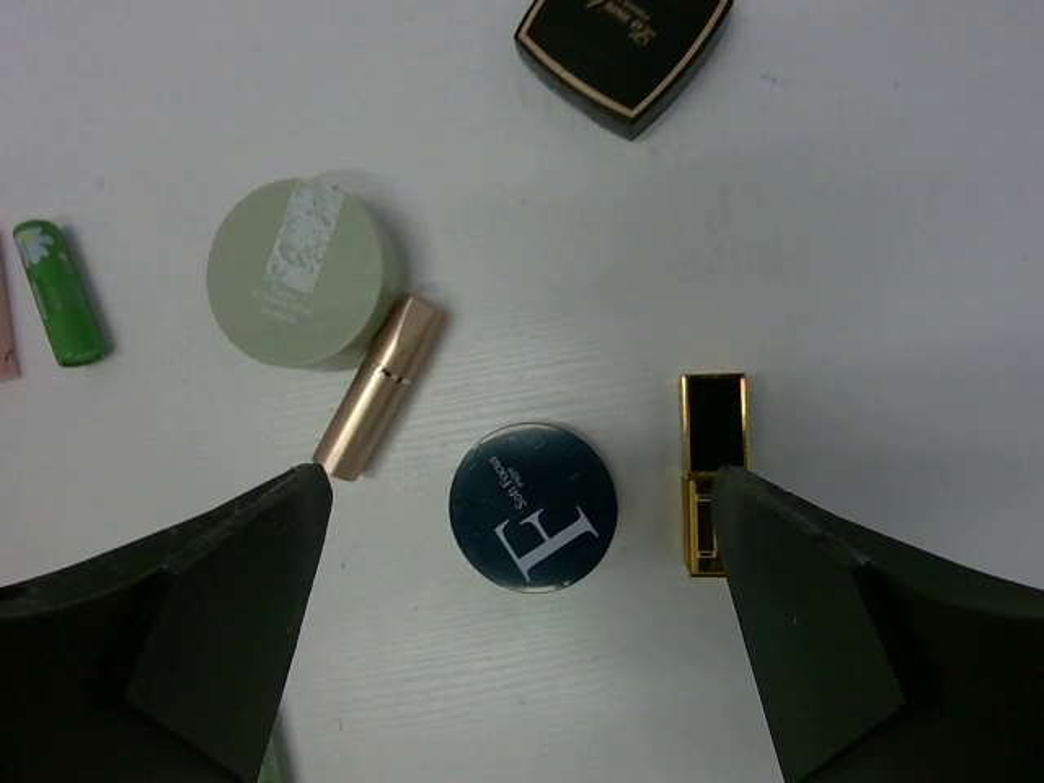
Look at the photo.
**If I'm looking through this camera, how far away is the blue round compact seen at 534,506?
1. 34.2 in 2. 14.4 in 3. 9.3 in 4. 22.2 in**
3. 9.3 in

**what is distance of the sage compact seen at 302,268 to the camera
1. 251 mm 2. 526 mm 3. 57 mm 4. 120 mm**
1. 251 mm

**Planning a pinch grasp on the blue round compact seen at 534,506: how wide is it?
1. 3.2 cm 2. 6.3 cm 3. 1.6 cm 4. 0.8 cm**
2. 6.3 cm

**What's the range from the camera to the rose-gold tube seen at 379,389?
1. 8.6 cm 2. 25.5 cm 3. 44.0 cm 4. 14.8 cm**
2. 25.5 cm

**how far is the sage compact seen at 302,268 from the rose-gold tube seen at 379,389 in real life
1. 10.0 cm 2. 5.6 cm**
2. 5.6 cm

